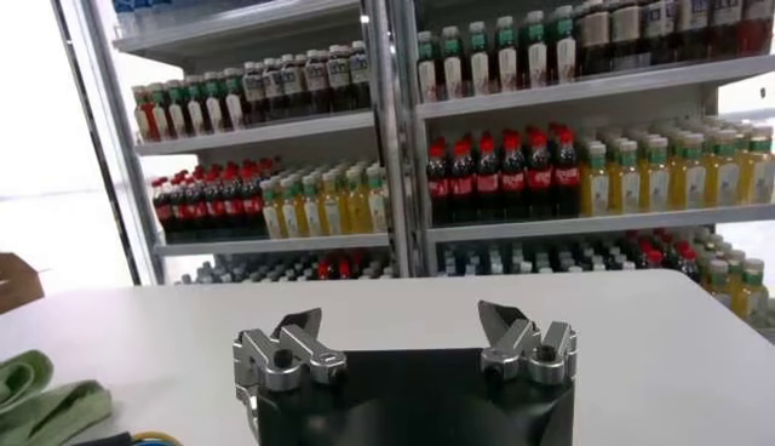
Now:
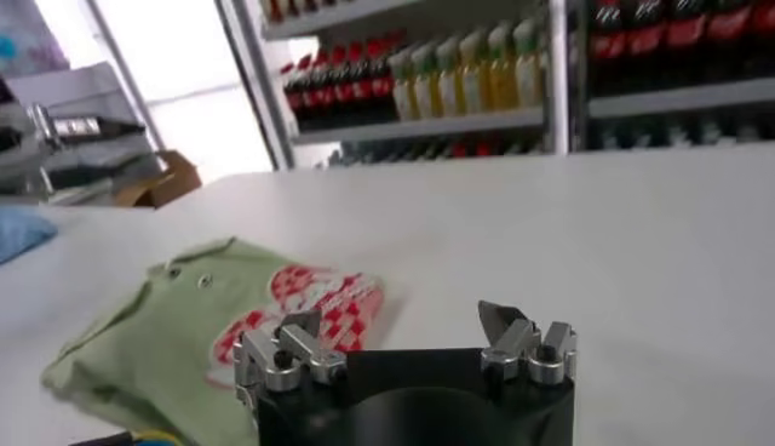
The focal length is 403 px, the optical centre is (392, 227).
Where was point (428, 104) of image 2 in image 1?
[294, 224]
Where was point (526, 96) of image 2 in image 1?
[378, 222]
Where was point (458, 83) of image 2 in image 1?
[321, 207]
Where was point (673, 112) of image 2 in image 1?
[491, 240]
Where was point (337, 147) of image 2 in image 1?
[207, 258]
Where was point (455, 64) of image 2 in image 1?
[319, 192]
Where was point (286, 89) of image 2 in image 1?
[156, 200]
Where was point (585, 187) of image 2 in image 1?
[390, 307]
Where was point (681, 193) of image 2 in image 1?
[451, 313]
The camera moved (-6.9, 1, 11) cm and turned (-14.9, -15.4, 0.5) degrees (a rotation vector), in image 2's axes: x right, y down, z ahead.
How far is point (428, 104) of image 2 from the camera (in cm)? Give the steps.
Same point in image 1: (294, 224)
Lens distortion: small
Without the rotation = (294, 224) rotated by (14.9, 15.4, -0.5) degrees = (403, 118)
Shift in x = 403 - 428 = -25 px
Pixels from centre = 403 - 392 = 11 px
Depth = (focal length * move right - pixels from centre * move ahead) / shift = (403 * (-6.9) - 11 * 11) / (-25) = (-2780.7 - 121) / (-25) = -2901.7 / (-25) = 116.1 cm
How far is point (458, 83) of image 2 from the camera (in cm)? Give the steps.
Same point in image 1: (321, 207)
Lens distortion: small
Without the rotation = (321, 207) rotated by (14.9, 15.4, -0.5) degrees = (429, 98)
Shift in x = 429 - 458 = -29 px
Pixels from centre = 429 - 392 = 37 px
Depth = (focal length * move right - pixels from centre * move ahead) / shift = (403 * (-6.9) - 37 * 11) / (-29) = (-2780.7 - 407) / (-29) = -3187.7 / (-29) = 109.9 cm
